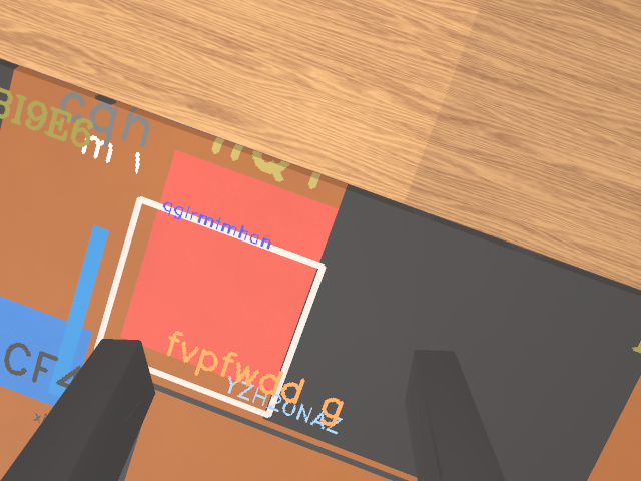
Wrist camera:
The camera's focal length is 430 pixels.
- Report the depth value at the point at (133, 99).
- 0.840 meters
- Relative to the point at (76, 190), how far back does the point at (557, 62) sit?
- 0.600 meters
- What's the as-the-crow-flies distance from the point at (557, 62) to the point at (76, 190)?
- 0.846 meters
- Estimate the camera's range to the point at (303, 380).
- 0.170 meters
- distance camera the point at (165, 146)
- 0.162 meters
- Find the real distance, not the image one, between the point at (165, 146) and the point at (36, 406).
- 0.123 meters
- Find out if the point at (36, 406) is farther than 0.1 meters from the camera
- yes
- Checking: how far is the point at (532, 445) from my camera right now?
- 0.166 meters
